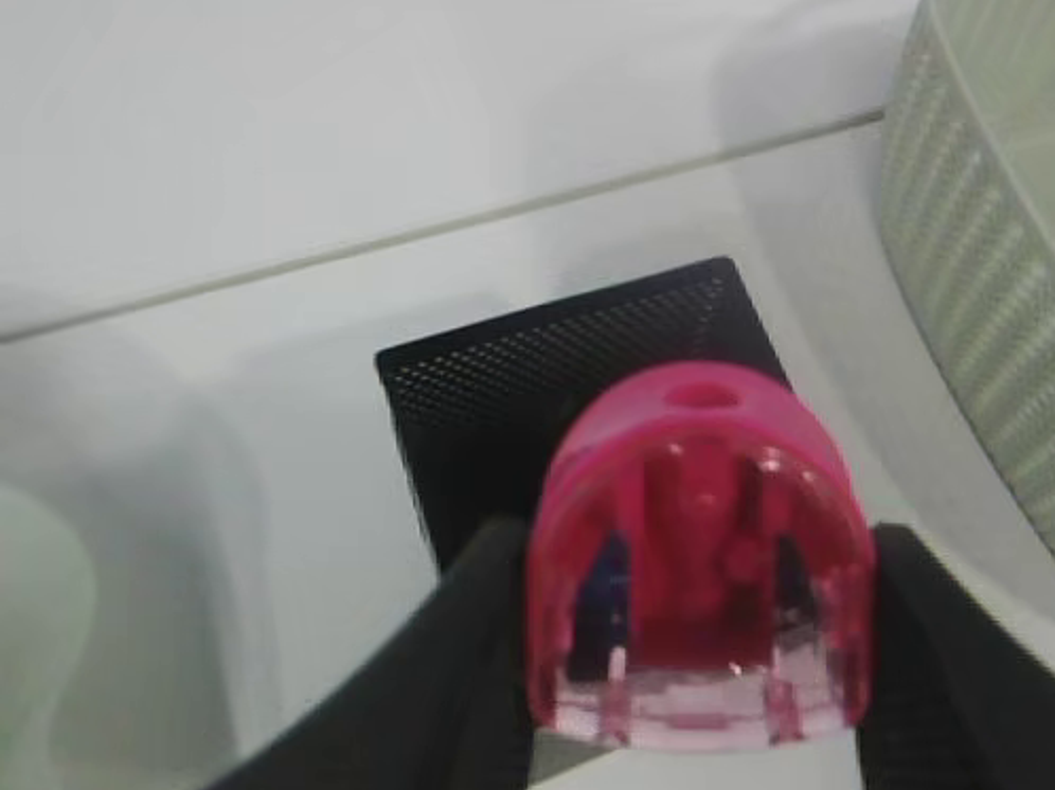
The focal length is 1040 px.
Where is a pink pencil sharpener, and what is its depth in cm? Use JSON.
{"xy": [704, 549], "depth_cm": 10.2}
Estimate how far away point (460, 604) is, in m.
0.097
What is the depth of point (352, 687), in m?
0.084
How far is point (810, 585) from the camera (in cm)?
10.4
